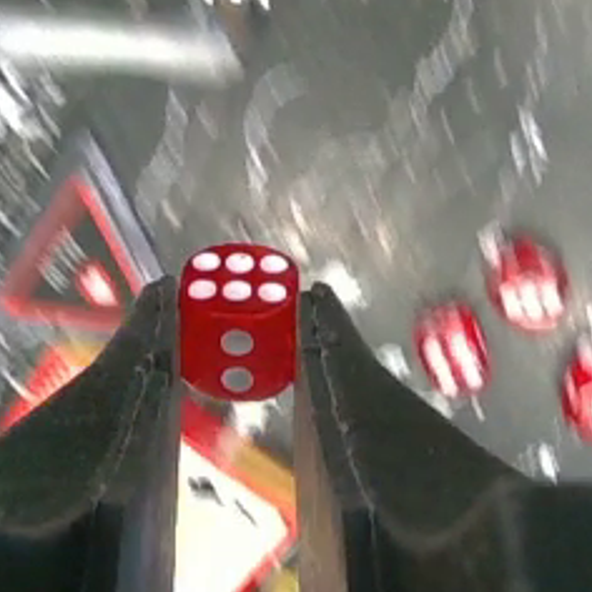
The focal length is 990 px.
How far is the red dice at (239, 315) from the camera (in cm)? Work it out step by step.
Actual size ≈ 2.3 cm
Opposite edges: (239, 244), (239, 400)
Apparent size = 400 - 244 = 156 px
Distance from the camera = focal length · actual size / apparent size = 990 · 2.3 / 156 = 14.6 cm
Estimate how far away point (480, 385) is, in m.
0.30
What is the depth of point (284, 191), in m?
0.29
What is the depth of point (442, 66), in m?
0.28
